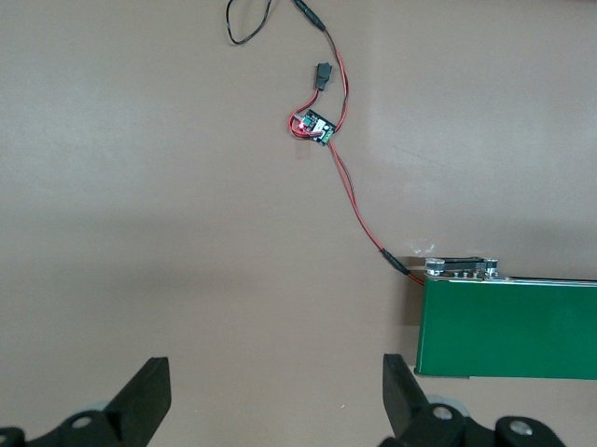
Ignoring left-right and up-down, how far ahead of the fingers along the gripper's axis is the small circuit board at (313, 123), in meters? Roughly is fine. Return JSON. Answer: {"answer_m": 0.39}
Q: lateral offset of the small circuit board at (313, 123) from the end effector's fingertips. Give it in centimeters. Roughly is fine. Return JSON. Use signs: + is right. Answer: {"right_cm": 3}
